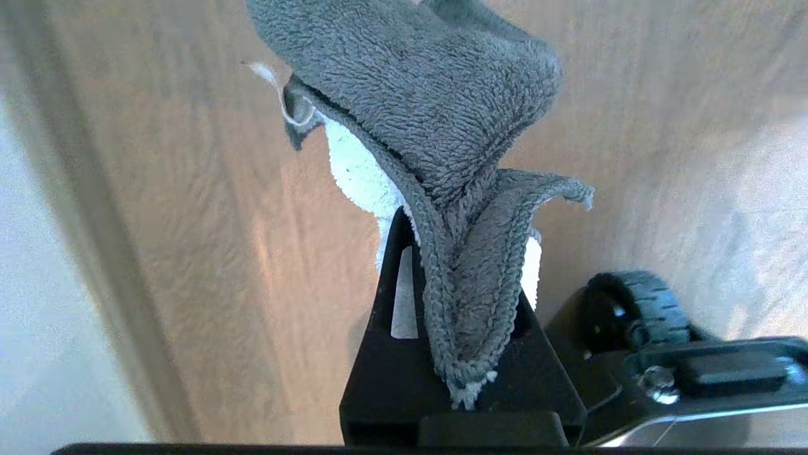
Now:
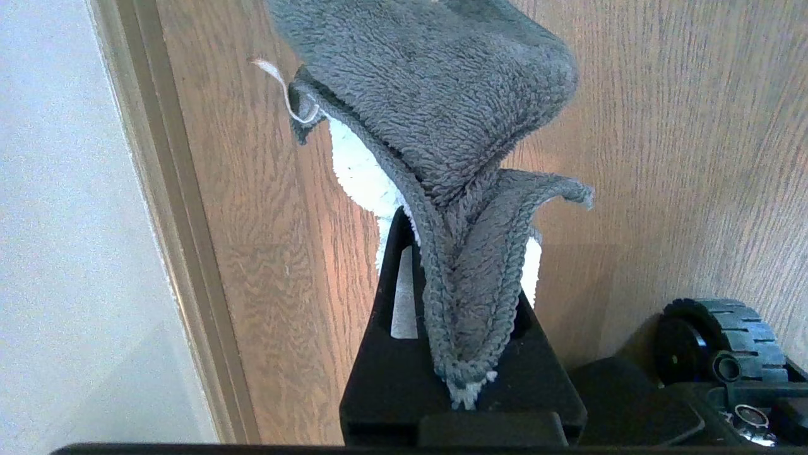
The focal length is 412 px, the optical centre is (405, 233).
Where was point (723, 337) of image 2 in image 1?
[636, 307]
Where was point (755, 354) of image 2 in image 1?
[662, 319]
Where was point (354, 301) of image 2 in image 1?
[292, 297]
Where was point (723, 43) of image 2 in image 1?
[632, 35]
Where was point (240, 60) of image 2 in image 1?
[146, 47]
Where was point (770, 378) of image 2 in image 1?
[675, 339]
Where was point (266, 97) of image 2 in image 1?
[181, 88]
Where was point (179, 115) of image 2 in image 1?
[78, 108]
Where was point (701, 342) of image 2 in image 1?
[618, 313]
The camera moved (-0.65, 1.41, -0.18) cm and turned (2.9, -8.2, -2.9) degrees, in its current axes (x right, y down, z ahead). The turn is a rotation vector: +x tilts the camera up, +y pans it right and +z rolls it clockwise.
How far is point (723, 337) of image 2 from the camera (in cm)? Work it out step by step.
In image 1: (636, 307)
Lens distortion: small
With the camera's turn undone = (636, 307) rotated by (-2.9, 8.2, 2.9) degrees = (719, 352)
Disparity in y = 352 − 337 = 15 px
Pixels from centre = 352 − 233 = 119 px
Depth = (focal length × move down − pixels from centre × move ahead) ÷ disparity = (412 × 1.41 − 119 × (-0.18)) ÷ 15 = (580.92 − (-21.42)) ÷ 15 = 602.34 ÷ 15 = 40.2 cm
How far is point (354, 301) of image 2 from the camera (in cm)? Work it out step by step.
In image 1: (292, 297)
Lens distortion: small
With the camera's turn undone = (292, 297) rotated by (-2.9, 8.2, 2.9) degrees = (349, 312)
Disparity in y = 312 − 301 = 11 px
Pixels from centre = 312 − 233 = 79 px
Depth = (focal length × move down − pixels from centre × move ahead) ÷ disparity = (412 × 1.41 − 79 × (-0.18)) ÷ 11 = (580.92 − (-14.22)) ÷ 11 = 595.14 ÷ 11 = 54.1 cm
